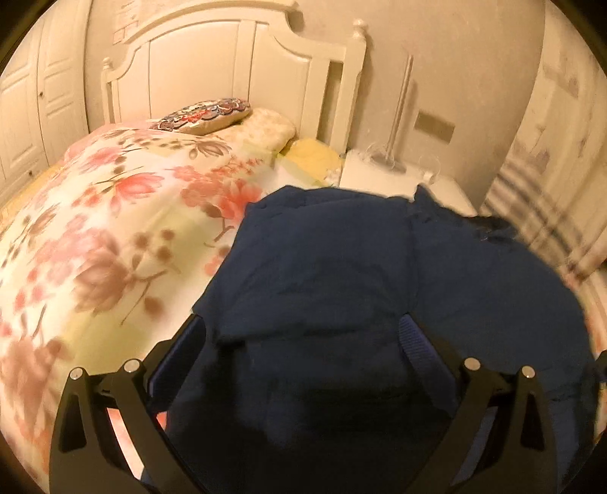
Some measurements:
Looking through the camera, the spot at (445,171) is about 860 mm away.
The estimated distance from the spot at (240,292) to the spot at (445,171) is 1056 mm.
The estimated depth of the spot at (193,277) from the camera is 177 mm.
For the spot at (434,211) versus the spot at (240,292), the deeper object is the spot at (434,211).
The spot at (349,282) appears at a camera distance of 128 mm.
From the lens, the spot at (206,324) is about 127 mm away.
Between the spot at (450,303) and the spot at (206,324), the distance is 158 mm.
